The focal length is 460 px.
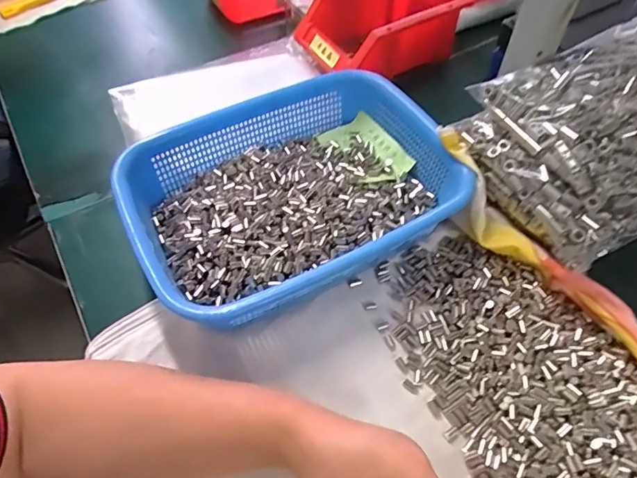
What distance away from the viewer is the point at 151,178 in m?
0.443

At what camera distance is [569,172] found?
341mm

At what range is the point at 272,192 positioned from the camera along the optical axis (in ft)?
1.401

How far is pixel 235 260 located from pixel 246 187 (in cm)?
7.7

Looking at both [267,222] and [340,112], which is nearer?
[267,222]

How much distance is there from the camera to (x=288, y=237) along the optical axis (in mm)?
403

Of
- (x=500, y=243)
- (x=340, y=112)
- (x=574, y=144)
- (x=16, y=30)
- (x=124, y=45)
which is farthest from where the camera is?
(x=124, y=45)

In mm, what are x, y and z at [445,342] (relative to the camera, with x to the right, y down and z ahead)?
(105, 86, 386)

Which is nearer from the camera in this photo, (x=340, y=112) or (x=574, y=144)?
(x=574, y=144)

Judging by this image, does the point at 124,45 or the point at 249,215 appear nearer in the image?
the point at 249,215

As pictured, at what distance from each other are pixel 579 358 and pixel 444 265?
0.418 feet

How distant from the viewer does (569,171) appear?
341 mm

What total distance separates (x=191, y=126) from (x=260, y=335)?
0.678ft

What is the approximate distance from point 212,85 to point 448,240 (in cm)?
33.2

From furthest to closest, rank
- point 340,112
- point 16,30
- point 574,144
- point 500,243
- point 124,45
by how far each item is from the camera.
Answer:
point 124,45, point 16,30, point 340,112, point 500,243, point 574,144

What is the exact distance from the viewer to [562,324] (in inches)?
14.73

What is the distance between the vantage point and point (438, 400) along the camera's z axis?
0.362 meters

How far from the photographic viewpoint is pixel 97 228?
45.9cm

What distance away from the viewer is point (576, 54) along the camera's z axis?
0.399 metres

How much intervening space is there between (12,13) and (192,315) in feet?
2.069

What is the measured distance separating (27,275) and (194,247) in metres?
1.063

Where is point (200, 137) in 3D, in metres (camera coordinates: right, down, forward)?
(-0.113, -0.097, 0.442)

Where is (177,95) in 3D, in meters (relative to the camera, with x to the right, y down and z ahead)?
(-0.164, -0.167, 0.537)
